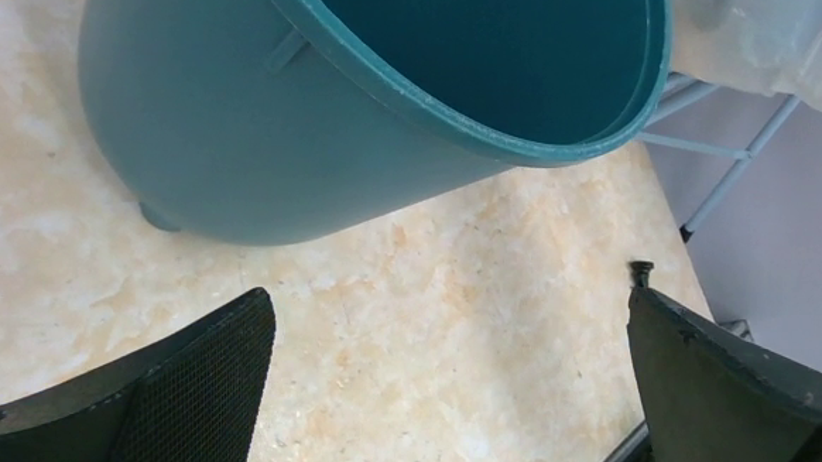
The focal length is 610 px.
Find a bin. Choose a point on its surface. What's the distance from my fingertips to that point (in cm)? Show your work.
Where the fingertips would meet: pixel (450, 304), depth ≈ 14.9 cm
Bin: pixel (359, 44), depth ≈ 17.2 cm
Ahead = object depth - fingertip depth = 17.2 - 14.9 = 2.3 cm
Right of the fingertips ≈ -2.6 cm
Down from the fingertips ≈ -7.0 cm
Total distance = sqrt(ahead^2 + right^2 + down^2) = sqrt(2.3^2 + (-2.6)^2 + (-7.0)^2) = 7.8 cm
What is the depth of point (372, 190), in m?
0.264
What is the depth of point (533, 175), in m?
0.637
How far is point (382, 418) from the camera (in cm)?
45.5
